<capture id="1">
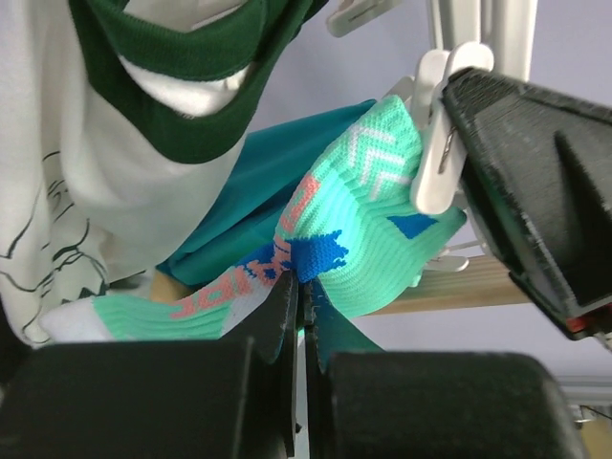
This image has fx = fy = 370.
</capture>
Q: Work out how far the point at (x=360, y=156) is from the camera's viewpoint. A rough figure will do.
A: About 122 mm.
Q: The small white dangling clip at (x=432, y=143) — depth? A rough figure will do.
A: About 118 mm.
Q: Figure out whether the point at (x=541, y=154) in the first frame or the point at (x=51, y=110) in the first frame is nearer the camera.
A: The point at (x=541, y=154) in the first frame.
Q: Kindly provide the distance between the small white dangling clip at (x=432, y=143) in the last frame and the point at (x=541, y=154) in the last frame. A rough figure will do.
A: About 31 mm.
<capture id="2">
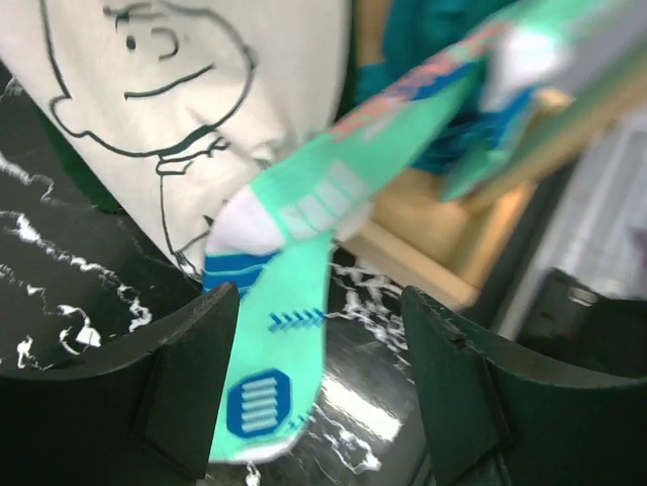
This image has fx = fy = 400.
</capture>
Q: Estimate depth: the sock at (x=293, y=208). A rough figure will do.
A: About 225 mm.
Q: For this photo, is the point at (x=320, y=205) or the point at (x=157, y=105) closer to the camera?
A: The point at (x=157, y=105).
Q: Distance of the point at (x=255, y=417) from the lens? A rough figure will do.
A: About 269 mm.
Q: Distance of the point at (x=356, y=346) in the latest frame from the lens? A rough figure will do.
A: About 341 mm.
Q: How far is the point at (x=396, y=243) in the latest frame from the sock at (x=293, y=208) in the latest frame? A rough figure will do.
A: About 123 mm.
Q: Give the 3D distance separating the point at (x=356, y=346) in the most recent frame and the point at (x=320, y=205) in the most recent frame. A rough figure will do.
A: About 159 mm.
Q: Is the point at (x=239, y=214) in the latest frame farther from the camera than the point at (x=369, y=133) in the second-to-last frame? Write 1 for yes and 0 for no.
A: 1
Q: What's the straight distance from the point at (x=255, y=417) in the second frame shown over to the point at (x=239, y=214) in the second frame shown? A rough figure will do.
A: About 145 mm.
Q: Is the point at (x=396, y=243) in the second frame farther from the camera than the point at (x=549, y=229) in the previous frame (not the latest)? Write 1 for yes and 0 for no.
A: 1
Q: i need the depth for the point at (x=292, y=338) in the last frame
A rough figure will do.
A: About 277 mm.
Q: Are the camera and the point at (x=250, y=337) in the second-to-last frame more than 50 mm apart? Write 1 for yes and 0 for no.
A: 1
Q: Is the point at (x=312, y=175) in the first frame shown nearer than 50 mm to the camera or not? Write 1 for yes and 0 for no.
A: 0
